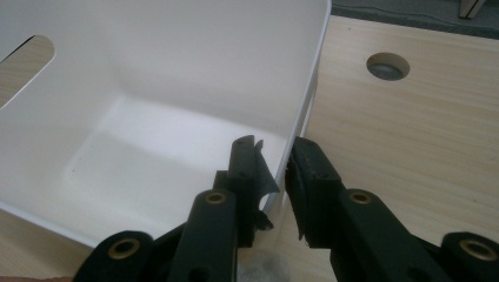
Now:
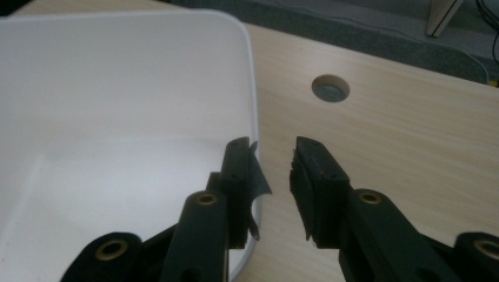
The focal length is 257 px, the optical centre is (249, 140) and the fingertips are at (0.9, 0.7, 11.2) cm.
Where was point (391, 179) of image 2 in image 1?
[472, 157]
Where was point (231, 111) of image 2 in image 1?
[291, 90]
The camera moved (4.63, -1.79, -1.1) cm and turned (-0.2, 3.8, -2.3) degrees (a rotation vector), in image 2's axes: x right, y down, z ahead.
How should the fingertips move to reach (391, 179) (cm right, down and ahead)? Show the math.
Match in image 1: (472, 157)
Lens distortion: small
Corrected for the turn = (472, 157) rotated by (0.2, -3.8, 2.3) degrees = (443, 163)
Parallax in x = 443 - 391 = 52 px
Pixels from centre = 443 - 249 = 194 px
Depth = (focal length * move right - pixels from centre * move ahead) / parallax = (257 * 4.63 - 194 * (-1.1)) / 52 = (1189.91 - (-213.4)) / 52 = 1403.31 / 52 = 27.0 cm
Right of the camera = (x - centre x) * depth / focal length = (391 - 249) * 27.0 / 257 = 14.9 cm
Down from the camera = (y - centre y) * depth / focal length = (179 - 140) * 27.0 / 257 = 4.1 cm
From the fingertips = (right, down, depth) - fingertips = (14.9, 4.1, 27.0) - (0.9, 0.7, 11.2) = (14.0, 3.4, 15.8) cm
Would the fingertips close on that exact spot? no
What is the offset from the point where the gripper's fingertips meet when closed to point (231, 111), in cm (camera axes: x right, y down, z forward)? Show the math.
Match in image 1: (291, 90)
Lens distortion: small
Corrected for the turn = (291, 90) rotated by (0.2, -3.8, 2.3) degrees = (276, 91)
Parallax in x = 276 - 231 = 45 px
Pixels from centre = 276 - 249 = 27 px
Depth = (focal length * move right - pixels from centre * move ahead) / parallax = (257 * 4.63 - 27 * (-1.1)) / 45 = (1189.91 - (-29.7)) / 45 = 1219.61 / 45 = 27.1 cm
Right of the camera = (x - centre x) * depth / focal length = (231 - 249) * 27.1 / 257 = -1.9 cm
Down from the camera = (y - centre y) * depth / focal length = (111 - 140) * 27.1 / 257 = -3.1 cm
From the fingertips = (right, down, depth) - fingertips = (-1.9, -3.1, 27.1) - (0.9, 0.7, 11.2) = (-2.8, -3.8, 15.9) cm
Would the fingertips close on that exact spot? no
